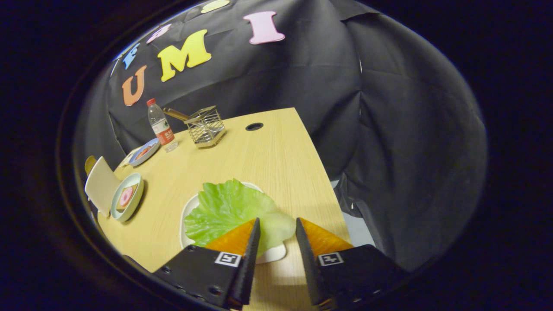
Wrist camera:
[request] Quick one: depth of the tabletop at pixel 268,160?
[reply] Approximately 27.3 centimetres
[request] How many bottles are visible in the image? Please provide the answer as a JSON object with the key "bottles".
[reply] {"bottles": 1}
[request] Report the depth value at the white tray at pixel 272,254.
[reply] Approximately 11.0 centimetres
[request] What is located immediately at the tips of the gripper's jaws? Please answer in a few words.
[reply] A green, lettuce-like leaf
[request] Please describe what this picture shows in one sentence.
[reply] A gripper with orange-tipped jaws is positioned over a leafy green item on a white dish, on a light wooden table that also holds other dishes, a metal basket and a drink container, with colourful letters on a black curtain behind.
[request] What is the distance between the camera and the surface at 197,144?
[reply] Approximately 34.8 centimetres
